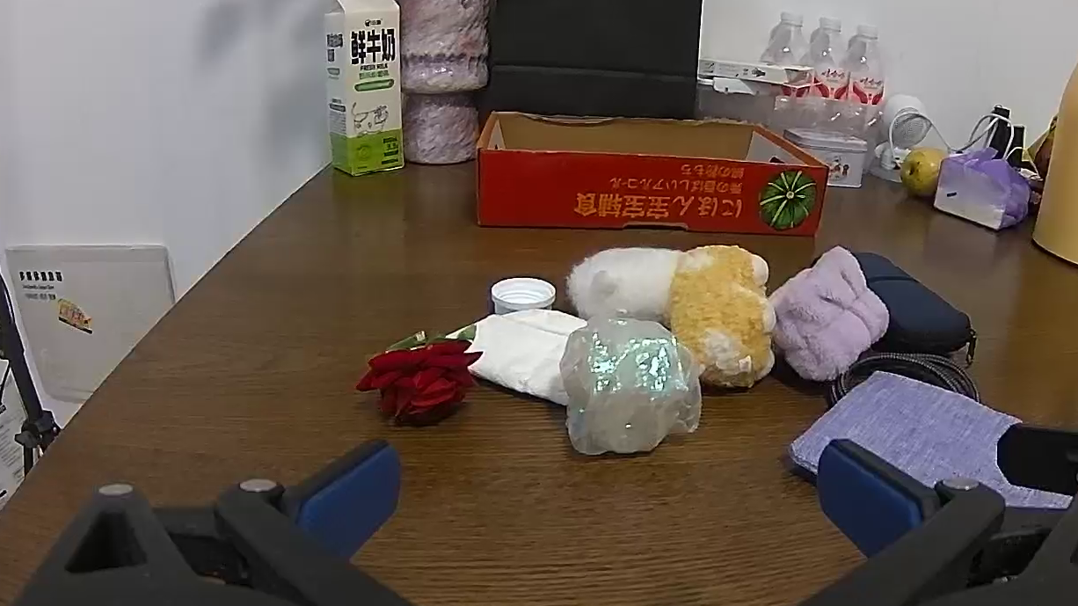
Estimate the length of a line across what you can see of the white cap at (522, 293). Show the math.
Real size ≈ 4.3 cm
Edge pixels: (488, 298), (555, 290)
Apparent size = √((555 − 488)² + (298 − 290)²) = 67 px
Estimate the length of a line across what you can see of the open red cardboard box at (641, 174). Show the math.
Real size ≈ 32.6 cm
Edge pixels: (476, 168), (828, 181)
Apparent size = √((828 − 476)² + (181 − 168)²) = 352 px
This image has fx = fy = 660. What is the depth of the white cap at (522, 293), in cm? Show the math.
Depth = focal length × real size ÷ apparent size = 660 × 4.3 ÷ 67 = 42.4 cm
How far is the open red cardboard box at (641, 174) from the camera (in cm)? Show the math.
Depth = focal length × real size ÷ apparent size = 660 × 32.6 ÷ 352 = 61.1 cm
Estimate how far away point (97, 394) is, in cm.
29.1
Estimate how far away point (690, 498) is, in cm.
26.9
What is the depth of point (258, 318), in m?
0.40
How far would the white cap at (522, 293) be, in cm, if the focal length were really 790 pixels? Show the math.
Depth = focal length × real size ÷ apparent size = 790 × 4.3 ÷ 67 = 50.7 cm
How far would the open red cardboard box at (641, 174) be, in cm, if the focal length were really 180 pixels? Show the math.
Depth = focal length × real size ÷ apparent size = 180 × 32.6 ÷ 352 = 16.7 cm
